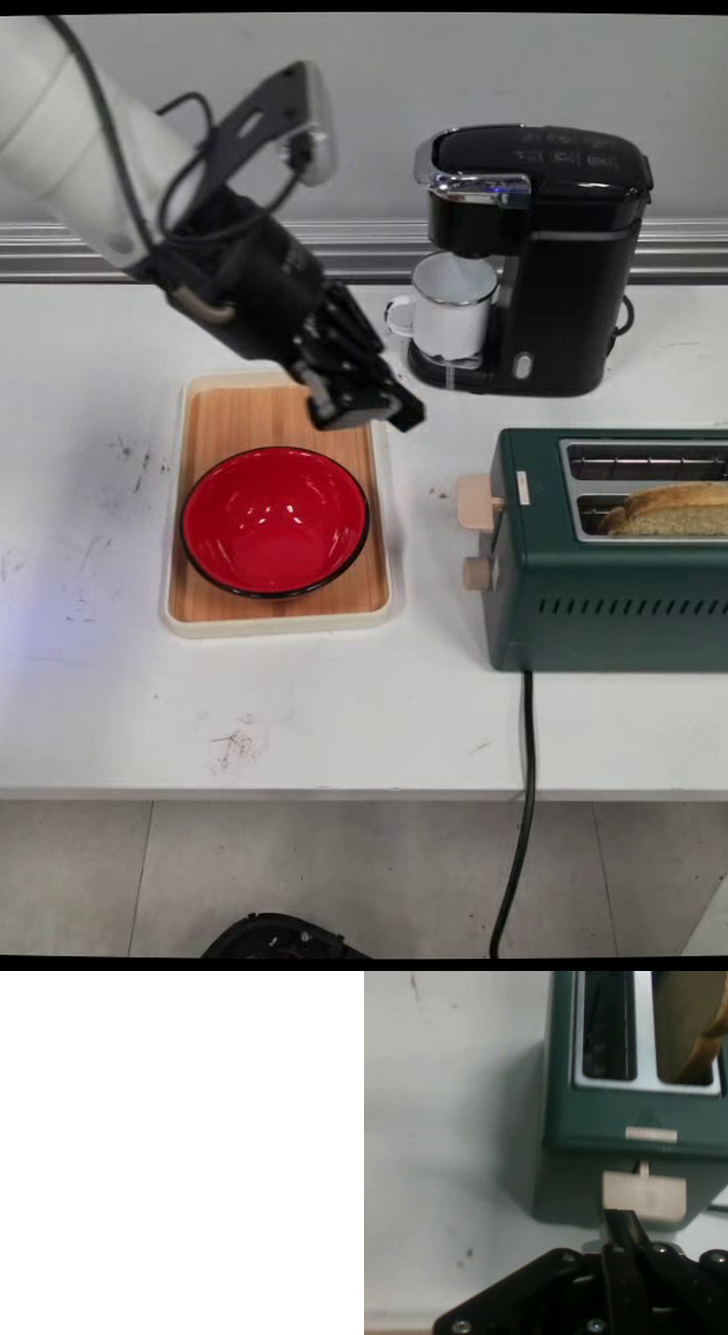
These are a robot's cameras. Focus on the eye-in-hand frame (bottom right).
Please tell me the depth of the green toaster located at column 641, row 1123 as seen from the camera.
The camera is 280 mm from the green toaster located at column 641, row 1123.
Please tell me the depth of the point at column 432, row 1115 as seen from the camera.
The camera is 462 mm from the point at column 432, row 1115.
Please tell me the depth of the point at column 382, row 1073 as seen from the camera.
The camera is 482 mm from the point at column 382, row 1073.
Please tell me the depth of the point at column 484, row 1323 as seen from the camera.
The camera is 103 mm from the point at column 484, row 1323.
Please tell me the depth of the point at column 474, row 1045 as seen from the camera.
The camera is 505 mm from the point at column 474, row 1045.
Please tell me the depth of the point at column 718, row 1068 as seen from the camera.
The camera is 308 mm from the point at column 718, row 1068.
